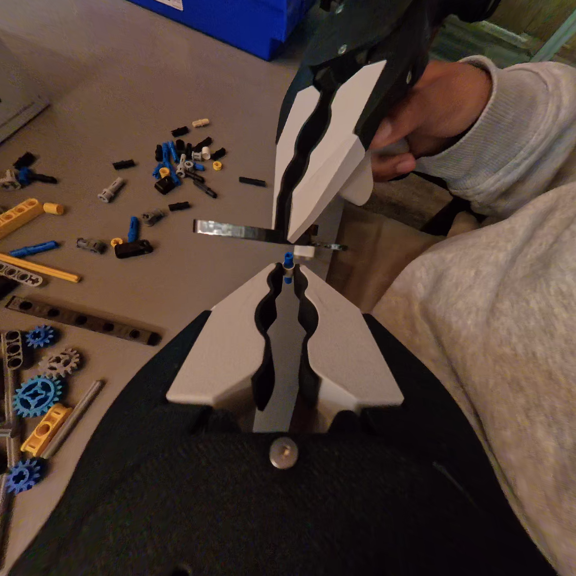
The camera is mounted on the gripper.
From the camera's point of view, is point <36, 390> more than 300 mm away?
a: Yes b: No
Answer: b
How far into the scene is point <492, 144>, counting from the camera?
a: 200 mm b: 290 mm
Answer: a
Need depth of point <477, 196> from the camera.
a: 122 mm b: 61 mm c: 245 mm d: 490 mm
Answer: c
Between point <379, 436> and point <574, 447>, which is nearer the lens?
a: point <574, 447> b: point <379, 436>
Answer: b
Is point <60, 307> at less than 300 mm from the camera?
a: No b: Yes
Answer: b
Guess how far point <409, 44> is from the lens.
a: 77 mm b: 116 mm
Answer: b
